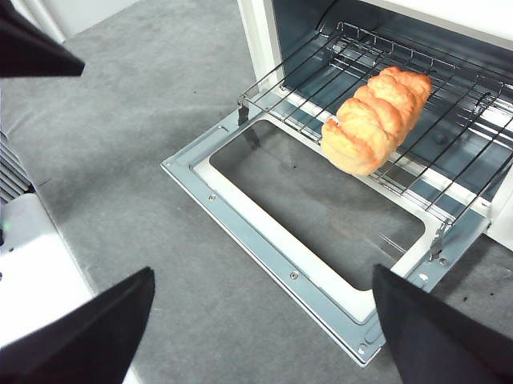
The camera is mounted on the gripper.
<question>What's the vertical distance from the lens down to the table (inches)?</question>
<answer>13.1in.</answer>
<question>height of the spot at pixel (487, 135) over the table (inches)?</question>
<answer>0.9in.</answer>
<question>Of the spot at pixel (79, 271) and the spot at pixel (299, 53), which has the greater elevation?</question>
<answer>The spot at pixel (299, 53).</answer>
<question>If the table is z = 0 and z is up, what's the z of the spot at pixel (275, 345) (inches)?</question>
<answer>0.0in.</answer>
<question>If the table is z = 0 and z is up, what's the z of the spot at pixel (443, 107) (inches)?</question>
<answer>0.9in.</answer>
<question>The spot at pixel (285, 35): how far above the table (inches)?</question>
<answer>4.1in.</answer>
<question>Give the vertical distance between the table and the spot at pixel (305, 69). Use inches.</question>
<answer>1.8in.</answer>
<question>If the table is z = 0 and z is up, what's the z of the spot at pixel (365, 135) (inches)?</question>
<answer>4.6in.</answer>
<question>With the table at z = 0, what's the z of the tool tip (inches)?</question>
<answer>8.5in.</answer>
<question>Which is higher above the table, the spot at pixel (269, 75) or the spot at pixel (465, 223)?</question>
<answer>The spot at pixel (269, 75).</answer>
